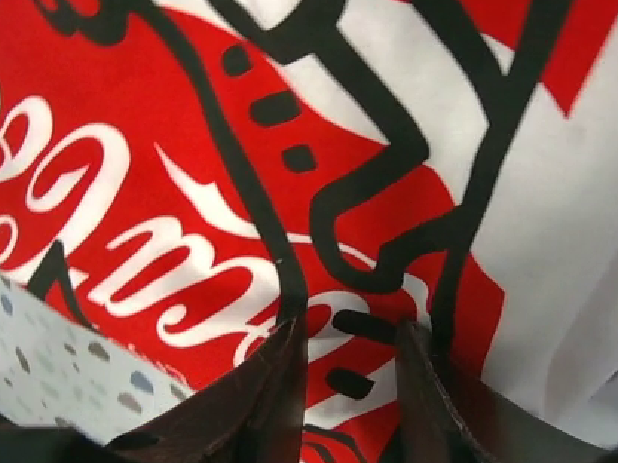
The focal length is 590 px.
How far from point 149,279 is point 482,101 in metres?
0.111

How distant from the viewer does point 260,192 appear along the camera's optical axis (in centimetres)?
14.1

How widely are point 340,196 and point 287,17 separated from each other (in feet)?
0.123

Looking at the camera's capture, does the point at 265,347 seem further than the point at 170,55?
No

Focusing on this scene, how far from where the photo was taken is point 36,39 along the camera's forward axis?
0.575 feet

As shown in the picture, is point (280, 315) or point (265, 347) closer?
point (265, 347)

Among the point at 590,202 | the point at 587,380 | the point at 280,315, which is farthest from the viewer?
the point at 280,315

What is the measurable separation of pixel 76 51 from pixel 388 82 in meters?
0.097

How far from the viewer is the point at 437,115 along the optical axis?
0.108 m

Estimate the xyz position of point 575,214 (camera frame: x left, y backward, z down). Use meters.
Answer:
(-0.048, -0.102, -0.003)

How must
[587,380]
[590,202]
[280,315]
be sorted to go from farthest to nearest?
1. [280,315]
2. [587,380]
3. [590,202]

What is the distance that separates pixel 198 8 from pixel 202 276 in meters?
0.069

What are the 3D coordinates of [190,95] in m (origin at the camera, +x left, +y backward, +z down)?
(0.028, -0.143, -0.032)

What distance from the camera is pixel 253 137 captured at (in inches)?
5.34

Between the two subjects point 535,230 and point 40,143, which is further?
point 40,143

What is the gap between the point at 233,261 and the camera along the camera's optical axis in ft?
0.512

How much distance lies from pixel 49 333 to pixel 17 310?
0.104 ft

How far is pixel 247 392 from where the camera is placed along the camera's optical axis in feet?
0.308

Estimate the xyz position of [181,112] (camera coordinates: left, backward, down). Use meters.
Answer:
(0.031, -0.148, -0.029)

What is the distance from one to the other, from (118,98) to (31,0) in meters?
0.040

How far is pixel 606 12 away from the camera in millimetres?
86

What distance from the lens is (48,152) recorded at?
0.608 feet

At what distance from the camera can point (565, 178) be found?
9.9 cm
